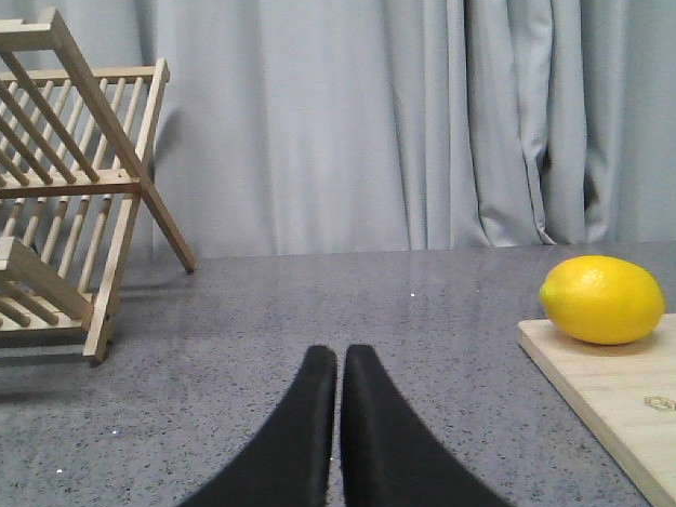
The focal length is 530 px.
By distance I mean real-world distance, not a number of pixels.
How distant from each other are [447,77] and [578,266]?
1.329 feet

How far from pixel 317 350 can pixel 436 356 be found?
34.3 cm

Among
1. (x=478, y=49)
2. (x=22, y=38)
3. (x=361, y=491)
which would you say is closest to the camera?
(x=361, y=491)

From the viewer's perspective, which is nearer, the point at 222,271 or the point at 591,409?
the point at 591,409

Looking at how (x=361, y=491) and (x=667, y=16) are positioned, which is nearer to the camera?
(x=361, y=491)

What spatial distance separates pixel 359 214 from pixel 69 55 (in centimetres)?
45.1

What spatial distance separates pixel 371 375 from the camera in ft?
0.324

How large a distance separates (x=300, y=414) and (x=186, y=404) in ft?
1.059

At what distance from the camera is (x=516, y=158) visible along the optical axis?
0.727 m

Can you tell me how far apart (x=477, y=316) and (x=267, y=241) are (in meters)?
0.372

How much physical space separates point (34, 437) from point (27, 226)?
0.881 feet

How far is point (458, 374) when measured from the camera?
0.405 m

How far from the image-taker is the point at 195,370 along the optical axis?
1.422 feet

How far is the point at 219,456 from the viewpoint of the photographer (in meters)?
0.321

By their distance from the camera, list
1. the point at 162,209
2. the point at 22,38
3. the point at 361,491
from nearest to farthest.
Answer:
the point at 361,491 → the point at 22,38 → the point at 162,209

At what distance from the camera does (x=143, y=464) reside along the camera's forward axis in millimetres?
319

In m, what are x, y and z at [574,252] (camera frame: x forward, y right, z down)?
(0.726, 0.321, -0.002)

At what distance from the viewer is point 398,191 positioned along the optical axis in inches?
30.25

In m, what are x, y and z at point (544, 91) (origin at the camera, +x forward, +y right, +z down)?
(0.700, 0.273, -0.215)

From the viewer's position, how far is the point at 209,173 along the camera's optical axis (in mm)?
755

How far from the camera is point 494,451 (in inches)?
12.34

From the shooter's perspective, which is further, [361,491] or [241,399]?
[241,399]

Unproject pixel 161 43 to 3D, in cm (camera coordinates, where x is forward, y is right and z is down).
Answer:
(70.8, -23.6, -28.1)
